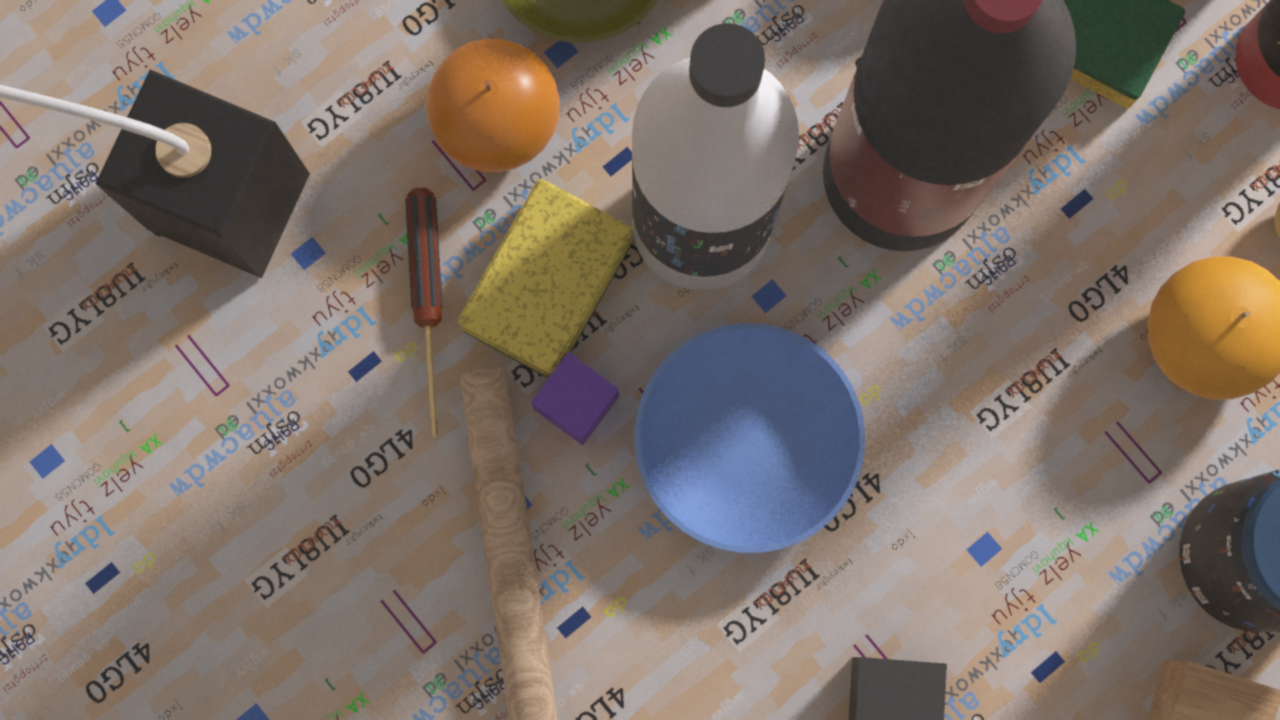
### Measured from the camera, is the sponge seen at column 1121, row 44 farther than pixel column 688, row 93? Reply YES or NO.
YES

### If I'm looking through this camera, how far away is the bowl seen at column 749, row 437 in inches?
Around 42.2 inches

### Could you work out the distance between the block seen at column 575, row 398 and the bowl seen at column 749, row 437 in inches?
Around 3.9 inches

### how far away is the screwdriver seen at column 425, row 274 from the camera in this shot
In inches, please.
Around 42.2 inches

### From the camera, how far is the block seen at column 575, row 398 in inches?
Around 41.2 inches

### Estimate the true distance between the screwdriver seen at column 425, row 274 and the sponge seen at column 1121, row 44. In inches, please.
Around 15.6 inches

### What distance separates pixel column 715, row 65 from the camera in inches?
Around 31.3 inches

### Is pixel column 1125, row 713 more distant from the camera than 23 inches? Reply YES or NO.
YES

